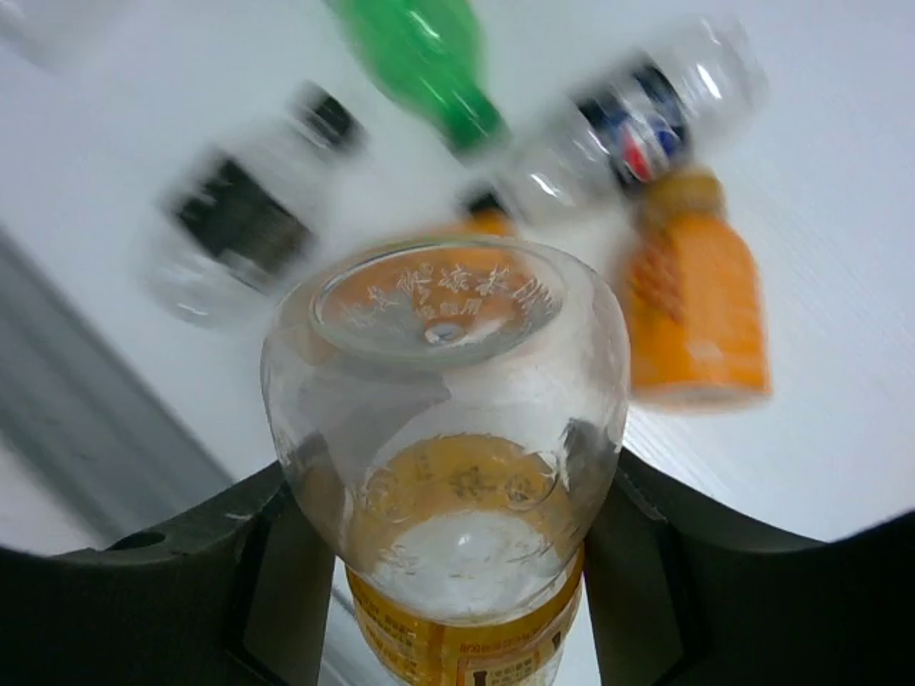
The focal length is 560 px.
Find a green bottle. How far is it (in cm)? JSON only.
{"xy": [421, 49], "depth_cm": 28.7}
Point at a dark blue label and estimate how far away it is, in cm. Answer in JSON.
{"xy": [636, 117], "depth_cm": 26.2}
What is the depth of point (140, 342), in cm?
31.9
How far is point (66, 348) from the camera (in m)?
0.321
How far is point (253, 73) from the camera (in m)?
0.324
